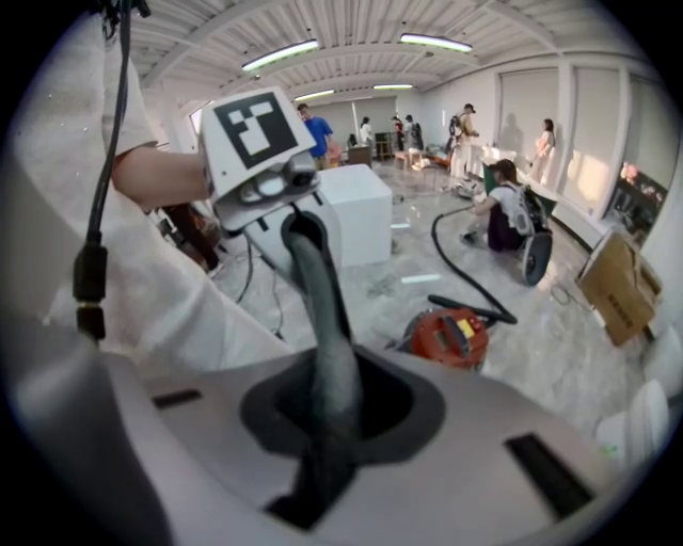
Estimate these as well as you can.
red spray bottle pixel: Red spray bottle not visible
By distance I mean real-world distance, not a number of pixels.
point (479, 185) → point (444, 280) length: 2.23 metres
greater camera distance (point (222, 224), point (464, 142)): Point (464, 142)
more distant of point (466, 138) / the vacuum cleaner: Point (466, 138)
